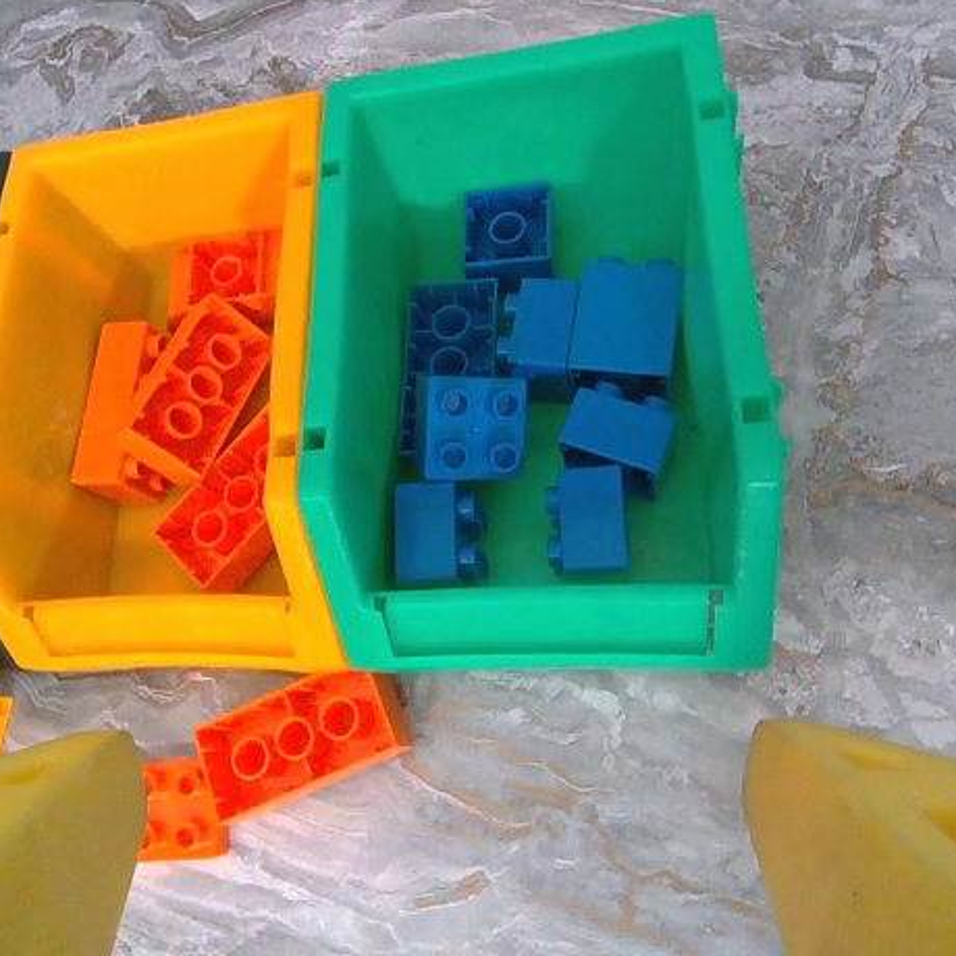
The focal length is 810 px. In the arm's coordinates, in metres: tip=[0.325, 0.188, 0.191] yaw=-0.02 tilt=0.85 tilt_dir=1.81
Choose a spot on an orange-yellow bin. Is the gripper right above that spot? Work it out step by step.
Orange-yellow bin: at (69, 572)
Going straight down, the gripper lands at: (603, 770)
Error right in the picture ≈ -0.178 m
Error up in the picture ≈ 0.068 m
Picture right, in the arm's axes = (cos(yaw), sin(yaw)) = (cos(-0.02), sin(-0.02)) = (1.000, -0.020)
Picture up, in the arm's axes = (-sin(yaw), cos(yaw)) = (0.020, 1.000)
Move = error right × picture right + error up × picture up = -0.178 × (1.000, -0.020) + 0.068 × (0.020, 1.000) = (-0.177, 0.072) m
Target = tip + move = (0.325, 0.188) + (-0.177, 0.072) = (0.148, 0.260) m
Distance to move = √((-0.177)² + 0.072²) = 0.191 m
Lined up (within 0.02 m)? 0.191 ≥ 0.02, so no
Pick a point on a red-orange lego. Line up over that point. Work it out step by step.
Red-orange lego: at (333, 726)
Going straight down, the gripper lands at: (603, 770)
Error right in the picture ≈ -0.080 m
Error up in the picture ≈ 0.014 m
Picture right, in the arm's axes = (cos(yaw), sin(yaw)) = (cos(-0.02), sin(-0.02)) = (1.000, -0.020)
Picture up, in the arm's axes = (-sin(yaw), cos(yaw)) = (0.020, 1.000)
Move = error right × picture right + error up × picture up = -0.080 × (1.000, -0.020) + 0.014 × (0.020, 1.000) = (-0.080, 0.016) m
Target = tip + move = (0.325, 0.188) + (-0.080, 0.016) = (0.245, 0.204) m
Distance to move = √((-0.080)² + 0.016²) = 0.082 m
Lined up to begin with (within 0.02 m)? 0.082 ≥ 0.02, so no
